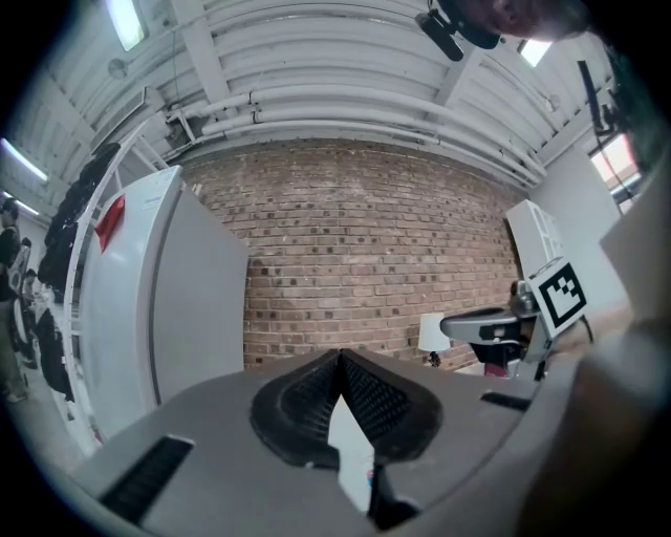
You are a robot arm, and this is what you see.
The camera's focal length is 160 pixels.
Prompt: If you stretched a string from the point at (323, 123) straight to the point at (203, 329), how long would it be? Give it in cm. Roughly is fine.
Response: roughly 144 cm

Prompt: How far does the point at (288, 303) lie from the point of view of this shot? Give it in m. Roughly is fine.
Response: It's 0.80 m away.

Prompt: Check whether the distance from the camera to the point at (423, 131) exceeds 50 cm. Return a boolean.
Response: True

